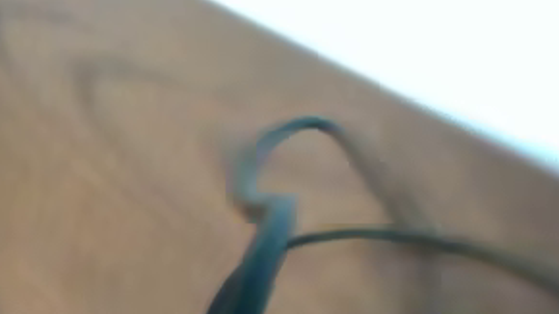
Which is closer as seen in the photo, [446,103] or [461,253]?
[461,253]

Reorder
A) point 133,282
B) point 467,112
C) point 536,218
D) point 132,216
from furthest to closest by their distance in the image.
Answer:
1. point 467,112
2. point 536,218
3. point 132,216
4. point 133,282

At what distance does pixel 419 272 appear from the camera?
317 mm

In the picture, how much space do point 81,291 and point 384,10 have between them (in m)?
0.220

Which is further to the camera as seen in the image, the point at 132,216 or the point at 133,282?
the point at 132,216

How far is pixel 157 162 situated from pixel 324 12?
13.5 centimetres

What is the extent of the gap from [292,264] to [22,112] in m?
0.180

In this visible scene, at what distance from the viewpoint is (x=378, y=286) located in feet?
1.020

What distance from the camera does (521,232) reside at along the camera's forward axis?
338 millimetres

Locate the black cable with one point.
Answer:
[241, 270]

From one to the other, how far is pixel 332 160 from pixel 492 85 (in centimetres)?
9.2

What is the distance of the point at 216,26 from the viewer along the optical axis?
1.334 ft

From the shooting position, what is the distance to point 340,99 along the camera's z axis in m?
0.379

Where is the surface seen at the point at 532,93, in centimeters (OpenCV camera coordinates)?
(12.7, -3.2, 34.4)

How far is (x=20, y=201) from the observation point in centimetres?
31.7

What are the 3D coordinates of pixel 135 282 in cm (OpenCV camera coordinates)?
(-7.1, 6.1, 29.8)

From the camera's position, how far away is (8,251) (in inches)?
11.81

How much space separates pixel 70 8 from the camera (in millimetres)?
405
